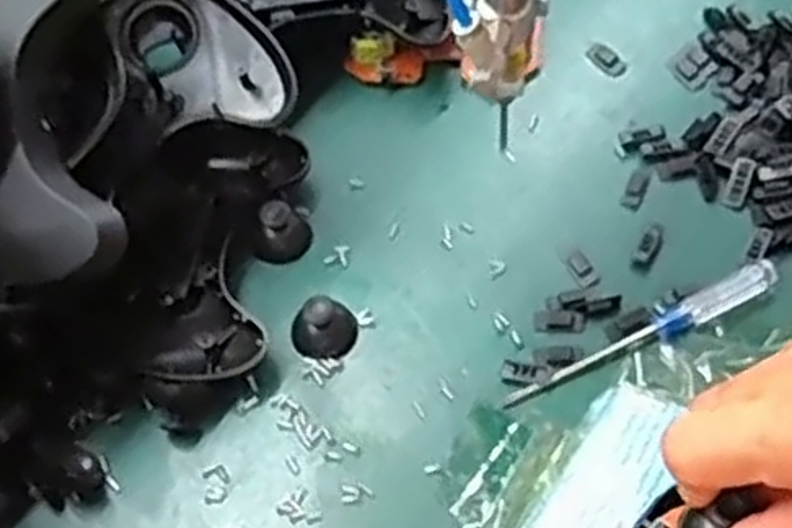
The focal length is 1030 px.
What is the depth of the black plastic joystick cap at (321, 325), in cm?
41.3
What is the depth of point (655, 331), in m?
0.397
